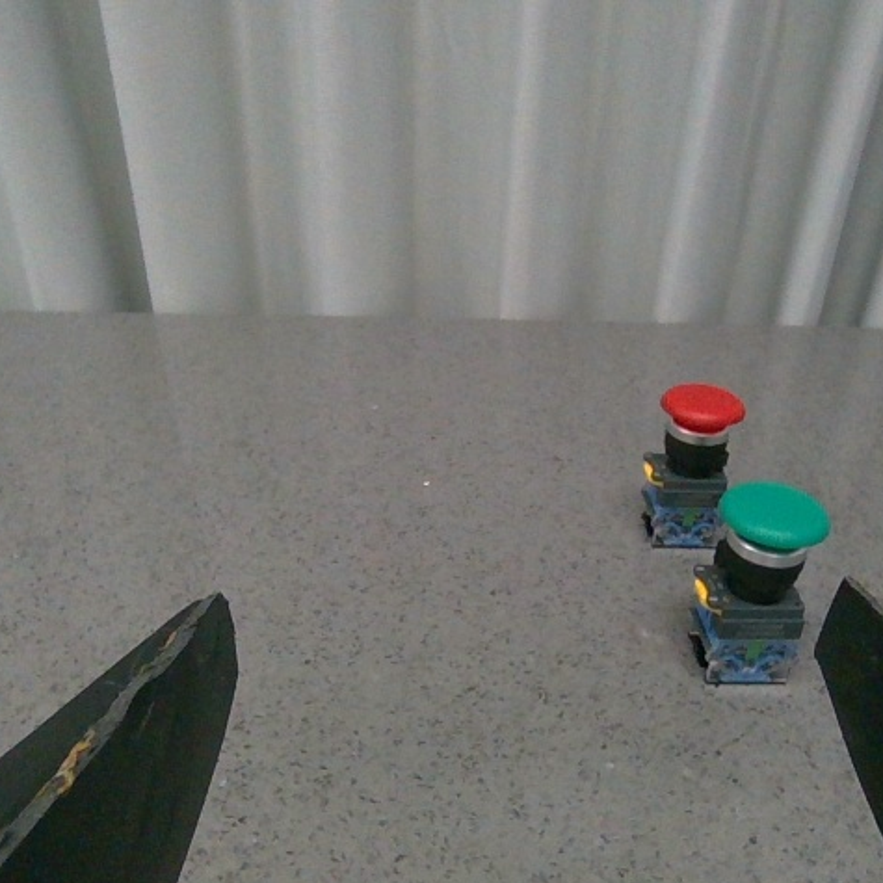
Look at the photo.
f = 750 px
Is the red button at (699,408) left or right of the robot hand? Hmm, right.
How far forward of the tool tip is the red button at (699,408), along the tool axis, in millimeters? Close to 225 mm.
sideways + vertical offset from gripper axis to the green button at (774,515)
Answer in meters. It's 0.105 m right and 0.082 m down in the gripper's frame.
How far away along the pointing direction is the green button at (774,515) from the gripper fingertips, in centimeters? 13.7 cm in the pointing direction.
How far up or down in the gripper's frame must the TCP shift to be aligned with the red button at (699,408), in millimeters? The gripper's vertical error to the red button at (699,408), expressed in its own frame, is 83 mm down.
